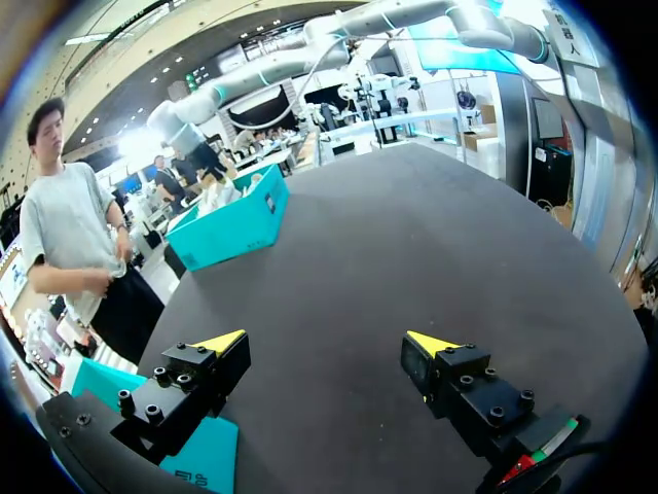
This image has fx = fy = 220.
<question>Which is at less depth: the spot at pixel [209, 367] or the spot at pixel [437, 241]?</question>
<answer>the spot at pixel [209, 367]</answer>
<question>Which is at less depth: the spot at pixel [245, 141] or the spot at pixel [278, 271]?</question>
<answer>the spot at pixel [278, 271]</answer>
<question>Which is at less depth: the spot at pixel [180, 168] or the spot at pixel [270, 238]?</question>
<answer>the spot at pixel [270, 238]</answer>
<question>Find the depth of the spot at pixel [179, 173].</question>
<answer>317.7 centimetres</answer>
<question>What is the Euclidean distance between the spot at pixel [209, 367] and the spot at pixel [437, 241]?</question>
<answer>38.3 centimetres</answer>
